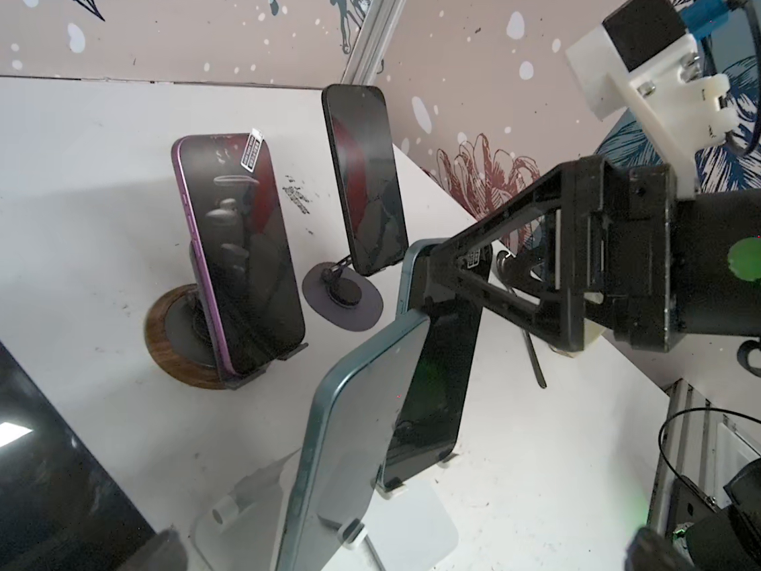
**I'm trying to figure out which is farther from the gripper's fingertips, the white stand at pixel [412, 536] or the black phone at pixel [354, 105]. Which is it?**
The black phone

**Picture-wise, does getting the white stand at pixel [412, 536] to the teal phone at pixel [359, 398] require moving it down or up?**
Up

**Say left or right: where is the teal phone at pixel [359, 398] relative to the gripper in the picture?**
Left

